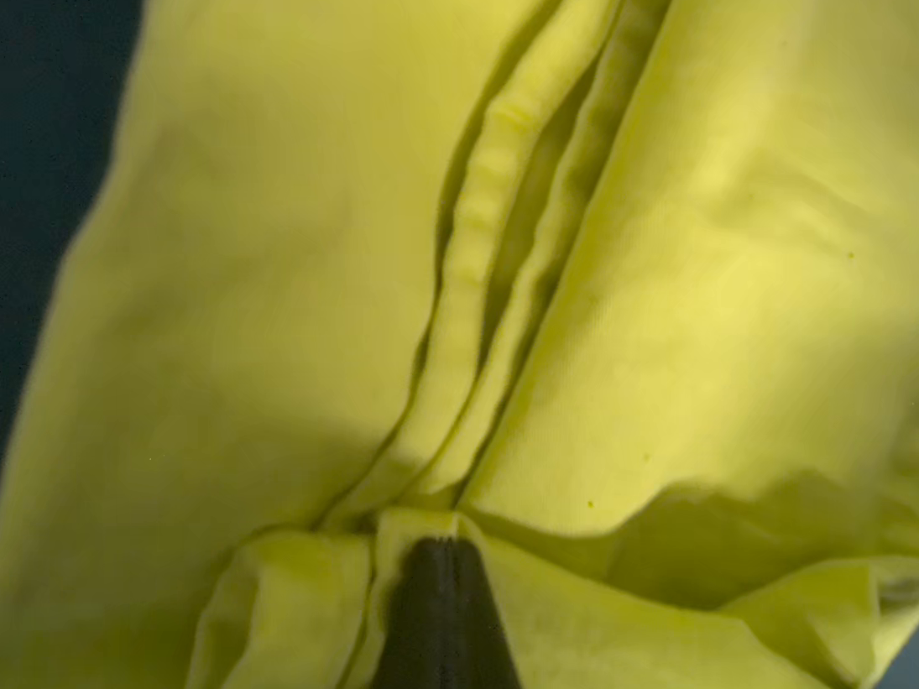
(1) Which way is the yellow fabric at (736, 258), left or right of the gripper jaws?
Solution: Right
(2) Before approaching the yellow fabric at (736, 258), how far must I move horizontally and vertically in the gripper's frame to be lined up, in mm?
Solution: Right 55 millimetres; up 40 millimetres
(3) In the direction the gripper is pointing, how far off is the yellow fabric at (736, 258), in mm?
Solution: 33 millimetres
